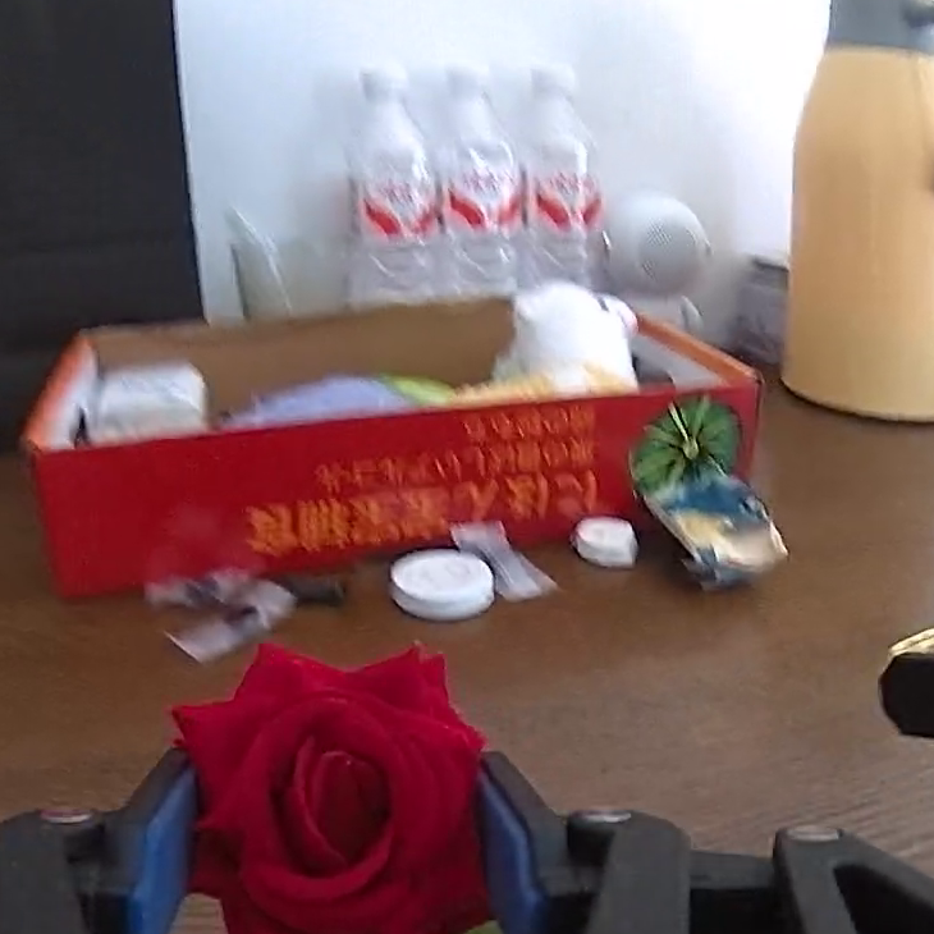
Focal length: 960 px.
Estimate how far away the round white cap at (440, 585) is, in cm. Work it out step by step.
Physical size: about 4.2 cm
Opposite edges: (390, 585), (494, 585)
Size in the image = 494 - 390 = 104 px
Depth = focal length * physical size / size in the image = 960 * 4.2 / 104 = 38.8 cm
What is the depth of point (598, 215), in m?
0.666
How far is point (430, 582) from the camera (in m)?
0.386
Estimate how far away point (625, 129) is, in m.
0.690
